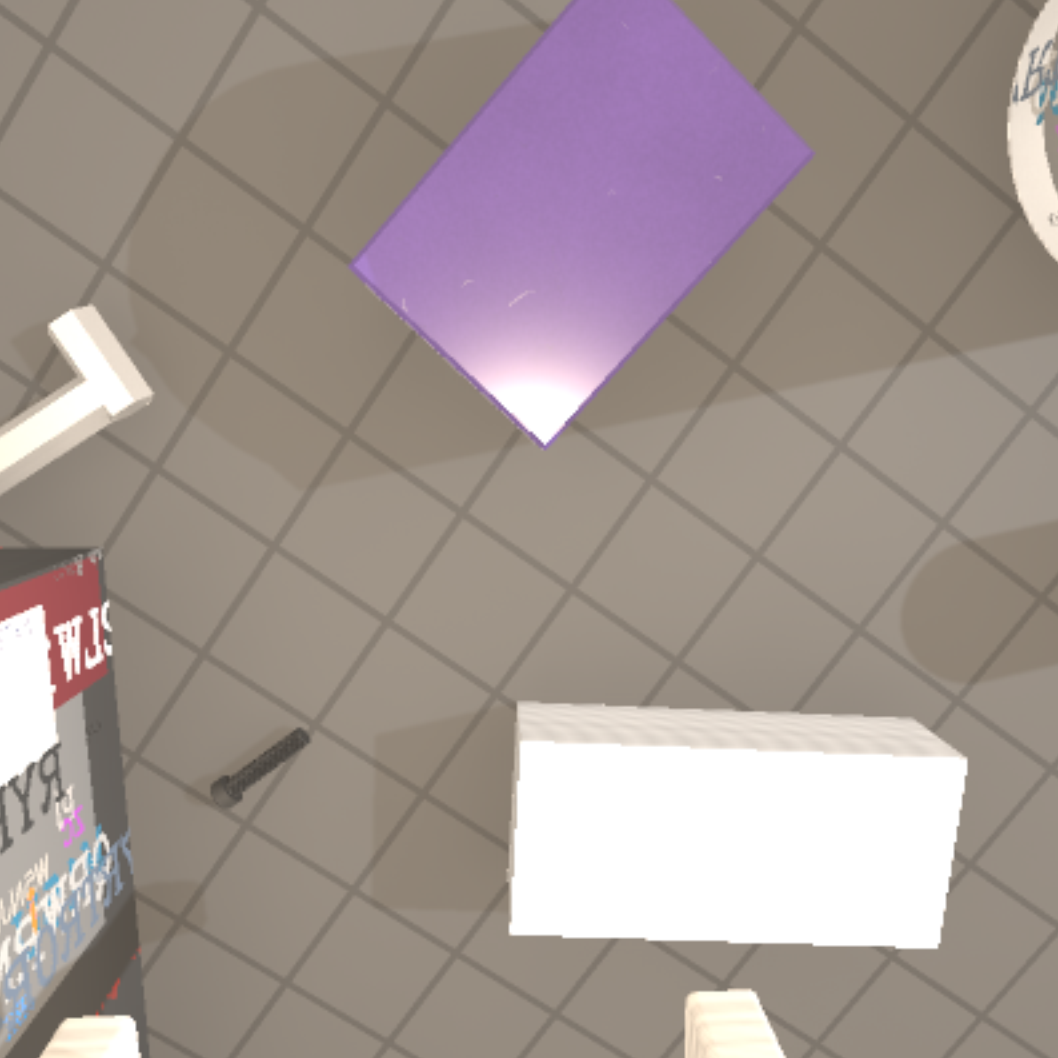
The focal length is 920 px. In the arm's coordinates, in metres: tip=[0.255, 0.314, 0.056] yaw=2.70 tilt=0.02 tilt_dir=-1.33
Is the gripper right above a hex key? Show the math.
Hex key: at (49, 419)
Going straight down, the gripper lands at: (442, 801)
Gap right in the image ≈ -0.065 m
Gap up in the image ≈ 0.077 m
Image right, in the arm's axes = (cos(yaw), sin(yaw)) = (cos(2.70), sin(2.70)) = (-0.904, 0.427)
Image up, in the arm's axes = (-sin(yaw), cos(yaw)) = (-0.427, -0.904)
Move = gap right × image right + gap up × image up = -0.065 × (-0.904, 0.427) + 0.077 × (-0.427, -0.904) = (0.026, -0.097) m
New position = tip + move = (0.255, 0.314) + (0.026, -0.097) = (0.281, 0.217) m
Distance to move = √(0.026² + (-0.097)²) = 0.100 m
Lined up (within 0.02 m)? 0.100 ≥ 0.02, so no
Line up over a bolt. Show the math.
Bolt: at (257, 768)
Going straight down, the gripper lands at: (442, 801)
Gap right in the image ≈ -0.036 m
Gap up in the image ≈ 0.010 m
Image right, in the arm's axes = (cos(yaw), sin(yaw)) = (cos(2.70), sin(2.70)) = (-0.904, 0.427)
Image up, in the arm's axes = (-sin(yaw), cos(yaw)) = (-0.427, -0.904)
Move = gap right × image right + gap up × image up = -0.036 × (-0.904, 0.427) + 0.010 × (-0.427, -0.904) = (0.028, -0.024) m
New position = tip + move = (0.255, 0.314) + (0.028, -0.024) = (0.283, 0.290) m
Distance to move = √(0.028² + (-0.024)²) = 0.037 m
Lined up before the move (within 0.02 m)? 0.037 ≥ 0.02, so no
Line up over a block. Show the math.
Block: at (731, 827)
Going straight down, the gripper lands at: (442, 801)
Gap right in the image ≈ 0.054 m
Gap up in the image ≈ 0.003 m
Image right, in the arm's axes = (cos(yaw), sin(yaw)) = (cos(2.70), sin(2.70)) = (-0.904, 0.427)
Image up, in the arm's axes = (-sin(yaw), cos(yaw)) = (-0.427, -0.904)
Move = gap right × image right + gap up × image up = 0.054 × (-0.904, 0.427) + 0.003 × (-0.427, -0.904) = (-0.050, 0.020) m
New position = tip + move = (0.255, 0.314) + (-0.050, 0.020) = (0.205, 0.334) m
Distance to move = √((-0.050)² + 0.020²) = 0.054 m
Lined up before the move (within 0.02 m)? 0.054 ≥ 0.02, so no
